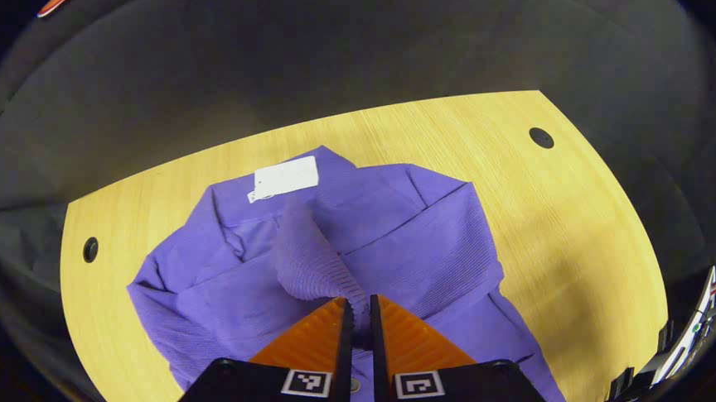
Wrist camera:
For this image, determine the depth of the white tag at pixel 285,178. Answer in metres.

0.348m

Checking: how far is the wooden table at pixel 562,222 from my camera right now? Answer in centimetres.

29.2cm

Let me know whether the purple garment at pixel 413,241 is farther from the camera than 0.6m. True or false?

false

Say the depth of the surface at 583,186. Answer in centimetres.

31.8cm

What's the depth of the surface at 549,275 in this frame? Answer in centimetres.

26.0cm

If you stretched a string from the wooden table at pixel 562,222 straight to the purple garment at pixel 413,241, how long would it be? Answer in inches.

8.9in

